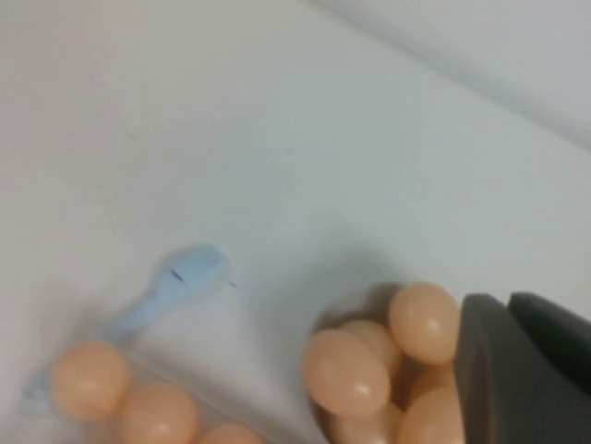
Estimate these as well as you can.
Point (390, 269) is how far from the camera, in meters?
It's roughly 0.402 m from the lens.
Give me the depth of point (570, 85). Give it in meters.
About 0.421 m.
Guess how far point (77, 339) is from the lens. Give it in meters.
Point (77, 339) sits about 0.365 m away.
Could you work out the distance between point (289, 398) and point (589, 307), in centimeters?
approx 22.2 cm
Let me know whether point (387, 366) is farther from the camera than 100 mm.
Yes.
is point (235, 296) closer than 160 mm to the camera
No.
